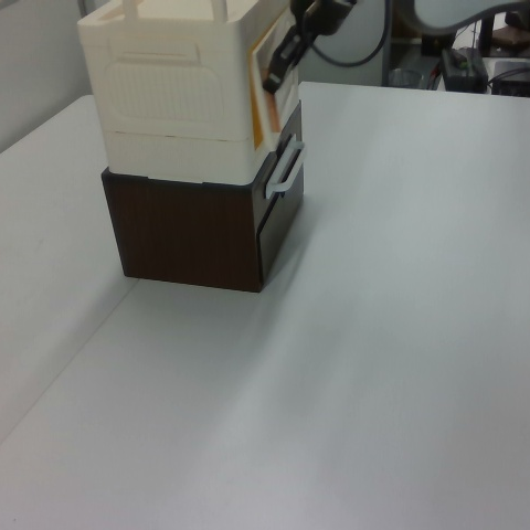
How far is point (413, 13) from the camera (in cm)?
74.8
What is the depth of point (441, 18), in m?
0.74
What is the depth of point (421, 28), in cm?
76.7
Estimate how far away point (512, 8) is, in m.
0.74
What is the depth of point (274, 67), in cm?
93.5
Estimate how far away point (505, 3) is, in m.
0.74
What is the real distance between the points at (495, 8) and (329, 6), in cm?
20.8
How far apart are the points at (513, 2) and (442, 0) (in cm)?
8.2
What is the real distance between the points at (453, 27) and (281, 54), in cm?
23.1
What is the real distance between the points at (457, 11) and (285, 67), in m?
0.25
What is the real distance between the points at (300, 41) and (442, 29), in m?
0.20
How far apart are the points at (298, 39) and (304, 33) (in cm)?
1.2
